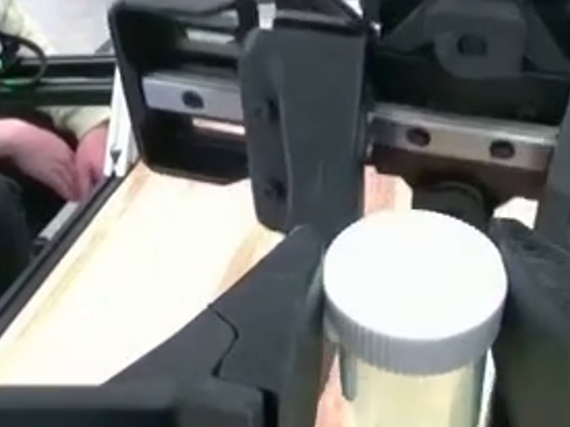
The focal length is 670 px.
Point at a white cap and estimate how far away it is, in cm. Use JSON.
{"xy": [415, 280], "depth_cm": 9.2}
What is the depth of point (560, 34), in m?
0.15
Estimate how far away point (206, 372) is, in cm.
6.1
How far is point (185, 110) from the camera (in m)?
0.18
